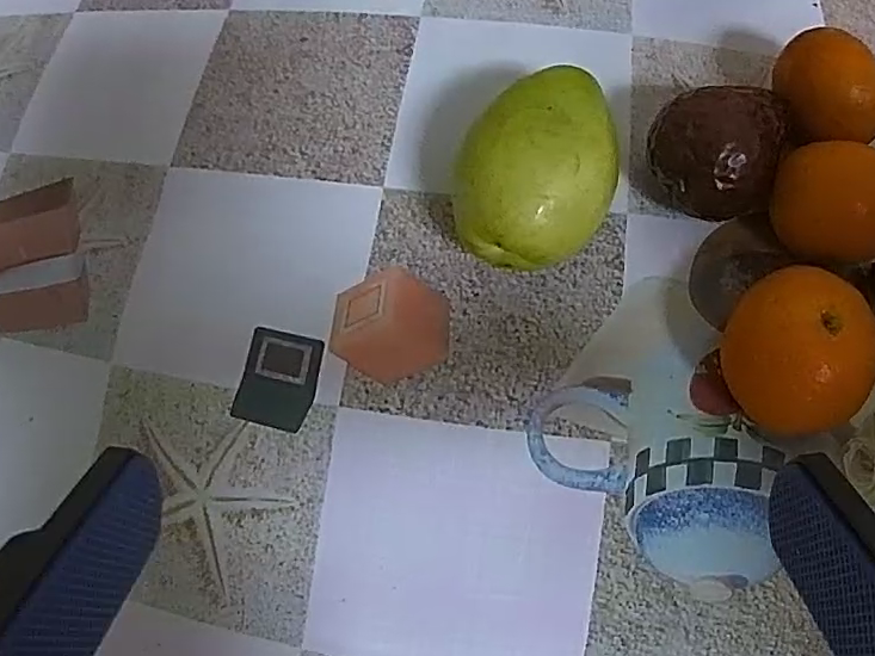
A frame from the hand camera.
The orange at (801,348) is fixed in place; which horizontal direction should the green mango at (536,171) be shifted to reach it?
Right.
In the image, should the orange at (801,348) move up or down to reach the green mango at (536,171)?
Up.
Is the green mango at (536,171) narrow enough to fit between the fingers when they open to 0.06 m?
Yes.
